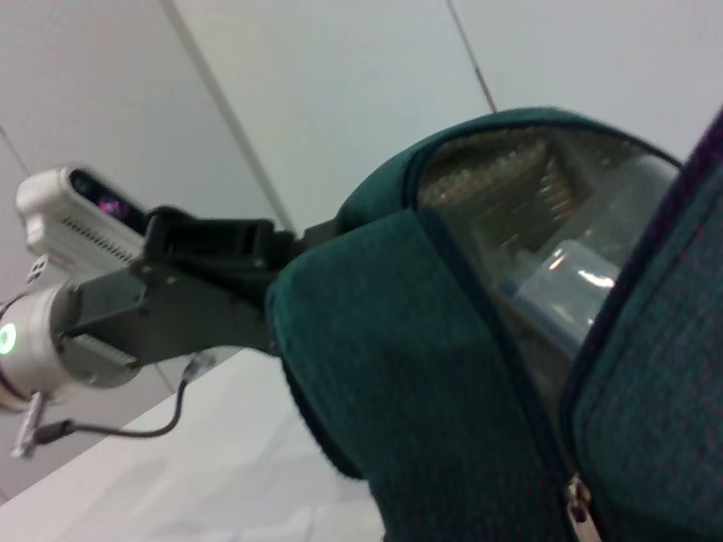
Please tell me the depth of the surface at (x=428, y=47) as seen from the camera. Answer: 25.3 in
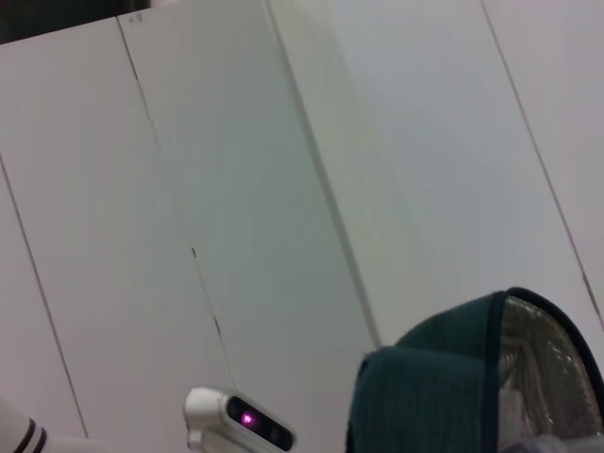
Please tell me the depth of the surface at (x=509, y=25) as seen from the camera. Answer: 24.8 in
